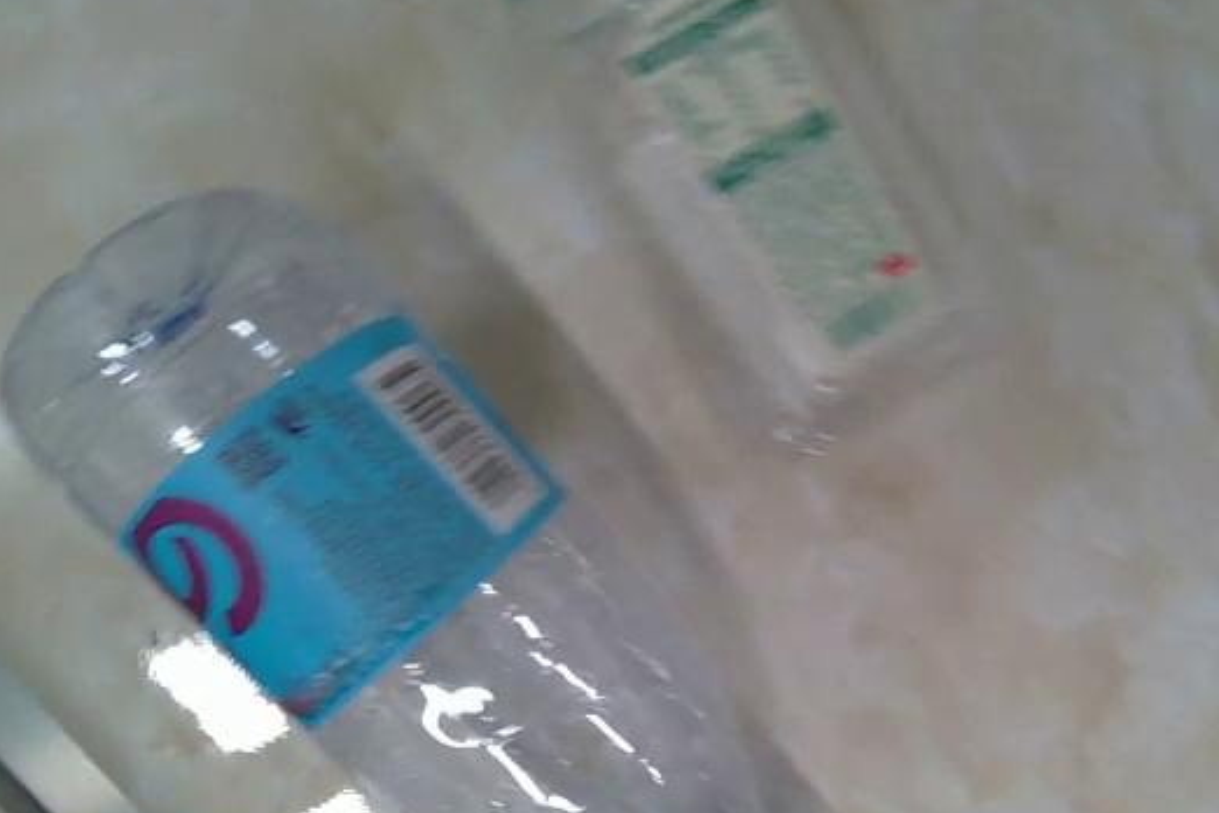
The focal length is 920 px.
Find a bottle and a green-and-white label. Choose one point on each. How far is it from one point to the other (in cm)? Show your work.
Bottle: pixel (239, 402), depth ≈ 14.9 cm
Green-and-white label: pixel (715, 59), depth ≈ 16.9 cm
Difference in the image plane ≈ 10.3 cm
Depth difference = 16.9 - 14.9 = 2.0 cm
Straight-line distance = √(difference in the image plane² + depth difference²) = √(10.3² + 2.0²) = 10.5 cm
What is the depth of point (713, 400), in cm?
23.3
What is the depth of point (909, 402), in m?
0.239
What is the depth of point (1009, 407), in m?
0.243
